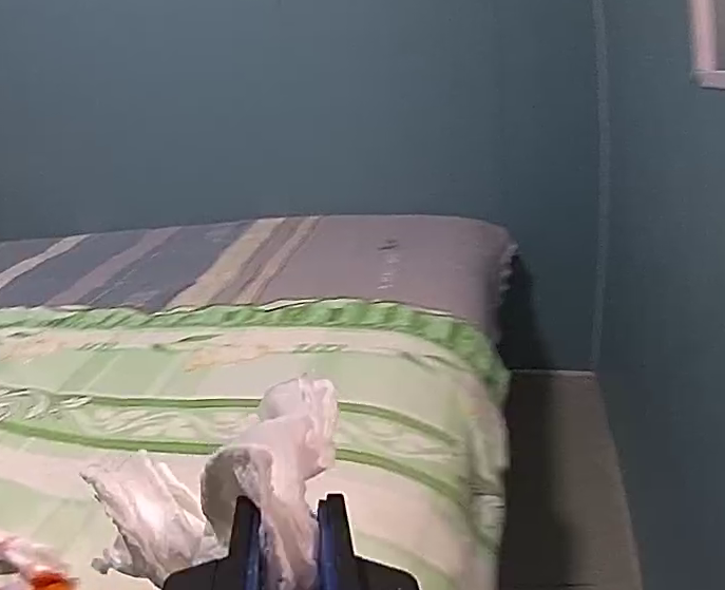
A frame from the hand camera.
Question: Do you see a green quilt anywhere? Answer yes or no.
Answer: yes

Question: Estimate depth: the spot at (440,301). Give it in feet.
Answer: 3.6 ft

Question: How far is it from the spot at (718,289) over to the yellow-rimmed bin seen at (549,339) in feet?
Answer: I can't tell, because I don't see any yellow-rimmed bin.

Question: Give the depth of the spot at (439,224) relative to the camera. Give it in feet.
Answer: 5.5 ft

